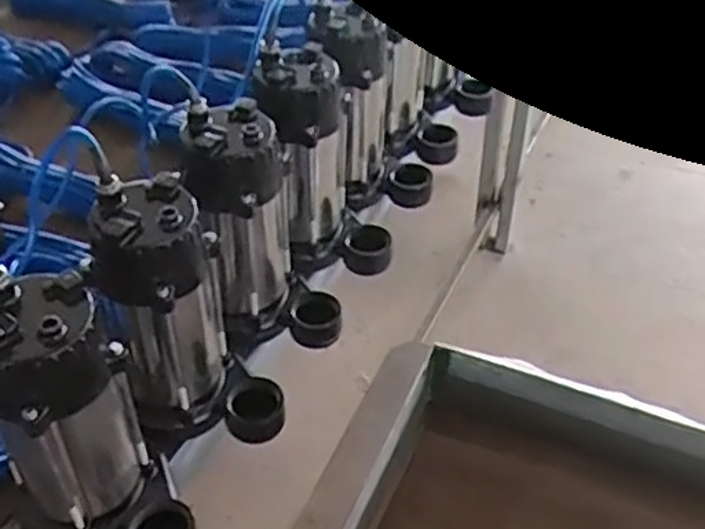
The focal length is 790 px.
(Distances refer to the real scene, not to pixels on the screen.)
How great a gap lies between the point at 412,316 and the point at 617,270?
588 millimetres

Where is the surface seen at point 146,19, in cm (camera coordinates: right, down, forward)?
(-35.3, -41.9, 135.2)

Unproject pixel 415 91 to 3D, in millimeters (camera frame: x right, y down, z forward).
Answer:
(85, -235, 1081)

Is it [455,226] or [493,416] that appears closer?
[493,416]

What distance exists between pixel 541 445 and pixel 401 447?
0.558 ft

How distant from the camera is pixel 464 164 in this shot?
2.255 m

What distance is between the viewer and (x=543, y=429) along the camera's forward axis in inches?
34.78

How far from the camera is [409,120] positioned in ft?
3.606

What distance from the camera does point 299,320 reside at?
81.5 cm

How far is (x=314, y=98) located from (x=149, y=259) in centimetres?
26.2

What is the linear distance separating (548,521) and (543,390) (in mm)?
142

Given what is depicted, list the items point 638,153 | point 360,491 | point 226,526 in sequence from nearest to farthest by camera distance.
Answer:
point 360,491
point 226,526
point 638,153

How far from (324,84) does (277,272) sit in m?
0.199

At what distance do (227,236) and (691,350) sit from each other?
1.596 meters

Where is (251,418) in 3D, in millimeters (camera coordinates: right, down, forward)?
(-93, 141, 725)

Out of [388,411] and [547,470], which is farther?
[547,470]

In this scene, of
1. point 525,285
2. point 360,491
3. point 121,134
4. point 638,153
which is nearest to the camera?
point 360,491

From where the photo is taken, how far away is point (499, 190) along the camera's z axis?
2100 millimetres

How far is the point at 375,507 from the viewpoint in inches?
30.60

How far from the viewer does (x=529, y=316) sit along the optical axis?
2051mm

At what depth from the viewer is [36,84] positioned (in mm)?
1245

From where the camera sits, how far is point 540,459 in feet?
2.854
